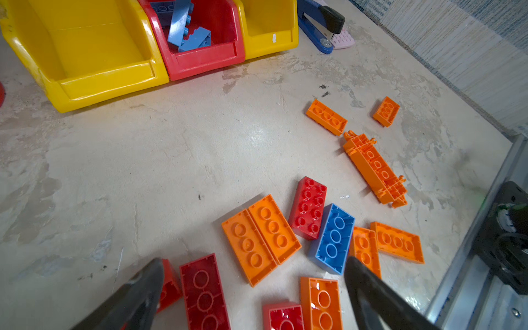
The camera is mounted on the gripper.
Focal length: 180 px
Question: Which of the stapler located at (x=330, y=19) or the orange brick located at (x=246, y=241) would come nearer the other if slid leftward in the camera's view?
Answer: the stapler

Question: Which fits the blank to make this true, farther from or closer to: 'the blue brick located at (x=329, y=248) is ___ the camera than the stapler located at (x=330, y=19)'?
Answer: closer to

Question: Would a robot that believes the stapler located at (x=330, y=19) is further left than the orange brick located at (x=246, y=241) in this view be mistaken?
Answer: yes

